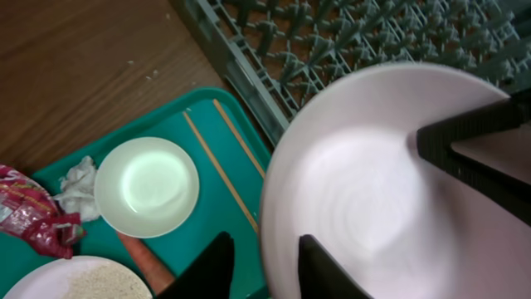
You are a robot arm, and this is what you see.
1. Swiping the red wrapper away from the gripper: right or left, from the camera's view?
left
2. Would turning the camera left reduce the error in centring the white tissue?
yes
